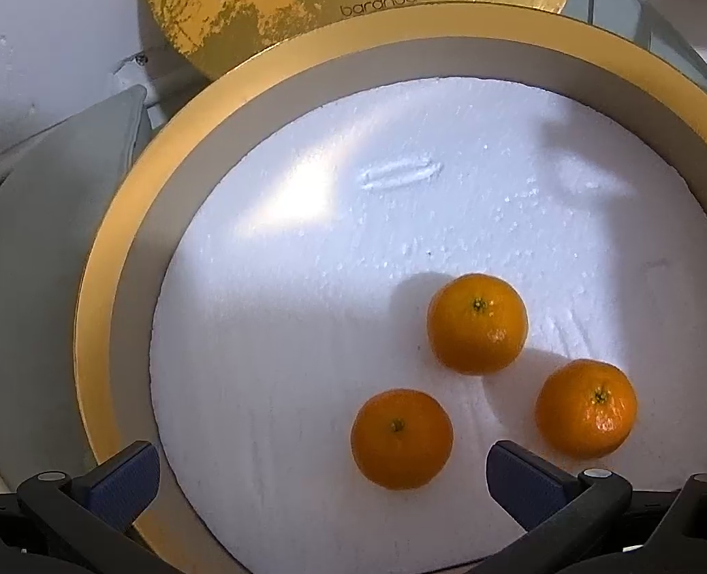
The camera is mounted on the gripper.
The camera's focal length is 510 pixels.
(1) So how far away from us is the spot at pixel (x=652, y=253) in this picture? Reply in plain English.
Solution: Seen from the camera, the spot at pixel (x=652, y=253) lies at a depth of 9.6 in.
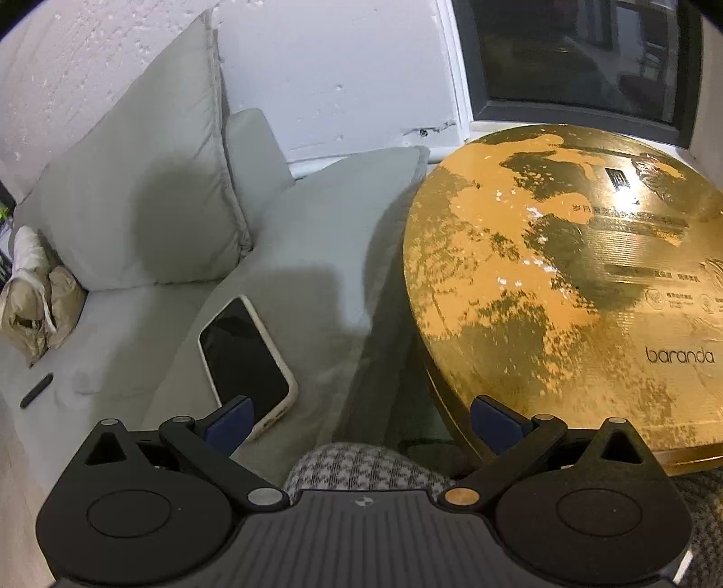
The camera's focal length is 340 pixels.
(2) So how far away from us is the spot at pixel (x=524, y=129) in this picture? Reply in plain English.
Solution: Seen from the camera, the spot at pixel (x=524, y=129) lies at a depth of 10.6 in.
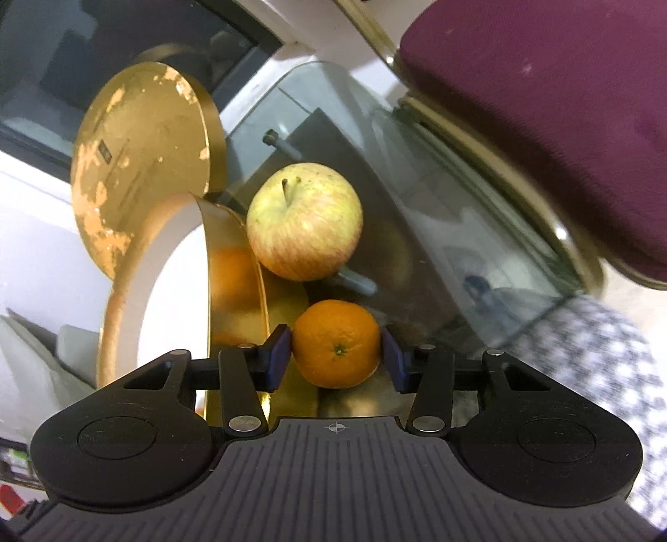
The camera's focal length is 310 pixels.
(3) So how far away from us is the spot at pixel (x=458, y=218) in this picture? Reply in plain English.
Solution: Seen from the camera, the spot at pixel (x=458, y=218) lies at a depth of 9.3 in.
